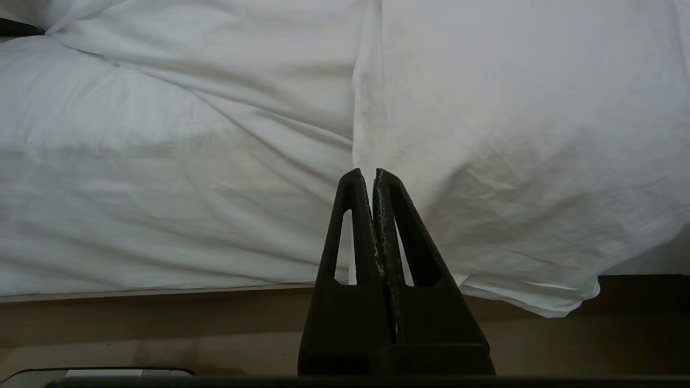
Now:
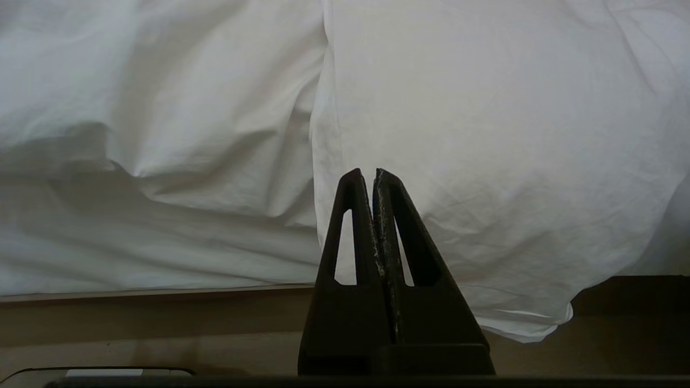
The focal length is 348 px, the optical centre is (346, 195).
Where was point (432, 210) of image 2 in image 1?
[471, 162]
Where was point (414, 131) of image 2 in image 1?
[454, 80]
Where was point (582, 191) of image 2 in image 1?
[623, 147]
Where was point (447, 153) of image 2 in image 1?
[488, 103]
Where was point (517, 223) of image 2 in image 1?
[556, 182]
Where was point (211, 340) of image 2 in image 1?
[213, 340]
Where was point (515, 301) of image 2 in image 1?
[544, 274]
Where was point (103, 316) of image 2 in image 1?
[102, 316]
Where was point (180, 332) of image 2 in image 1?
[181, 332]
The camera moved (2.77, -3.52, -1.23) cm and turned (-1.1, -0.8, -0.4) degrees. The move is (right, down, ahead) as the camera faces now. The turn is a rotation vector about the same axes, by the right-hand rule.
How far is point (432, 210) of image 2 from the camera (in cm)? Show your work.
Match in image 1: (471, 162)
Lens distortion: small
Corrected for the turn = (471, 162) rotated by (1.1, 0.8, 0.4) degrees = (477, 156)
Shift in y = 156 − 210 = -54 px
Pixels from centre = 156 − 195 = -39 px
Depth = (focal length × move down − pixels from centre × move ahead) ÷ shift = (348 × (-3.52) − (-39) × (-1.23)) ÷ (-54) = (-1224.96 − 47.97) ÷ (-54) = -1272.93 ÷ (-54) = 23.6 cm
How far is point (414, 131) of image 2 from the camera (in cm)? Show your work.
Match in image 1: (454, 80)
Lens distortion: small
Corrected for the turn = (454, 80) rotated by (1.1, 0.8, 0.4) degrees = (461, 73)
Shift in y = 73 − 131 = -58 px
Pixels from centre = 73 − 195 = -122 px
Depth = (focal length × move down − pixels from centre × move ahead) ÷ shift = (348 × (-3.52) − (-122) × (-1.23)) ÷ (-58) = (-1224.96 − 150.06) ÷ (-58) = -1375.02 ÷ (-58) = 23.7 cm
